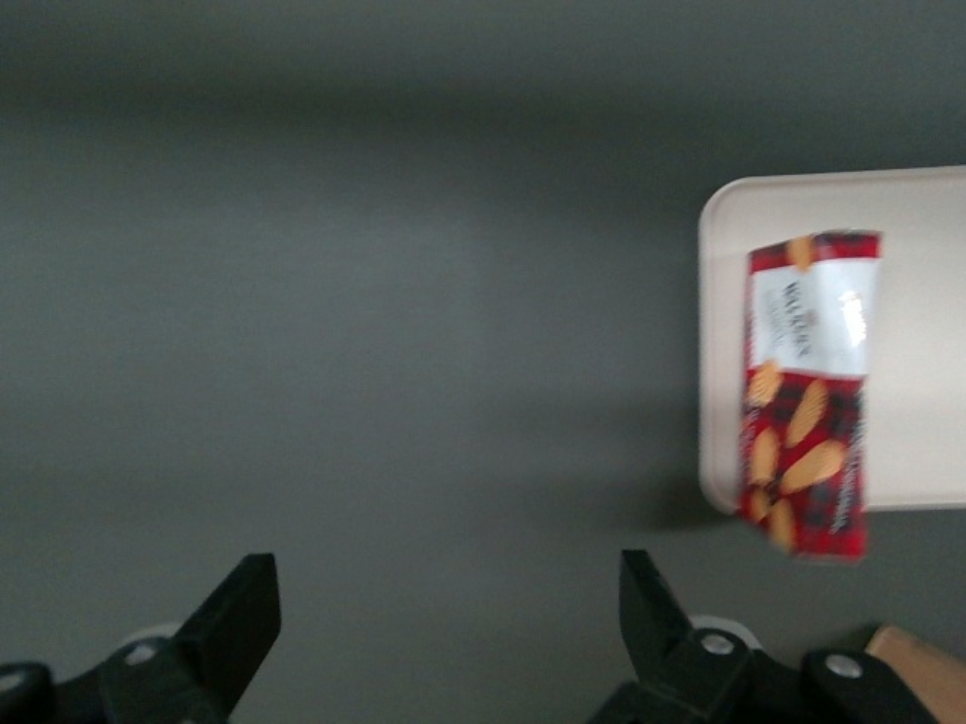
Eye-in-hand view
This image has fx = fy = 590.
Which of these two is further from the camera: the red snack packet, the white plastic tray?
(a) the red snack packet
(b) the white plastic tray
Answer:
b
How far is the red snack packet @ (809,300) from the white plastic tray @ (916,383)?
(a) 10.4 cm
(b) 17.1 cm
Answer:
b
